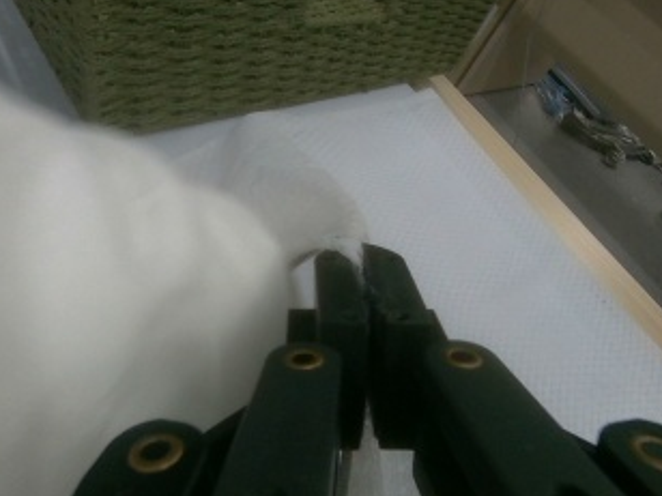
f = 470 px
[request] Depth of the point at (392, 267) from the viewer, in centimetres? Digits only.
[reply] 9.9
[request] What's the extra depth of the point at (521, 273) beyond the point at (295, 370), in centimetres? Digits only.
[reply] 30.0
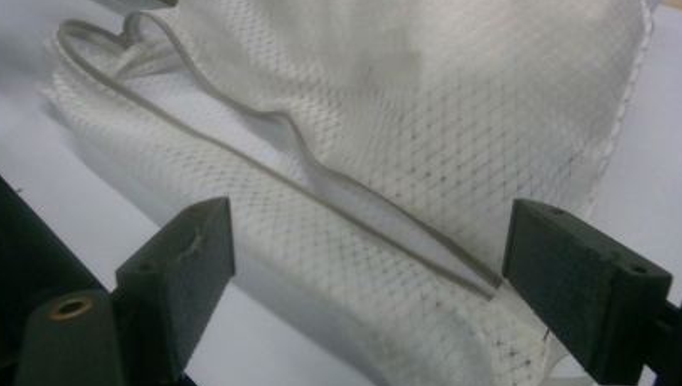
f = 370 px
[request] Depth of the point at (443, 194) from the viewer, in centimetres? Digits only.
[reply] 16.9
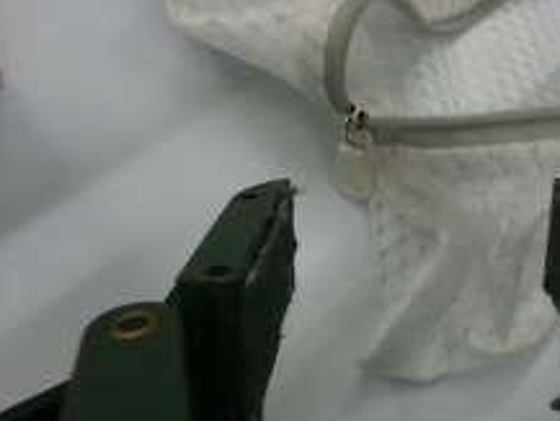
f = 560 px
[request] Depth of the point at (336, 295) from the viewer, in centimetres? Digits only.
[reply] 14.7
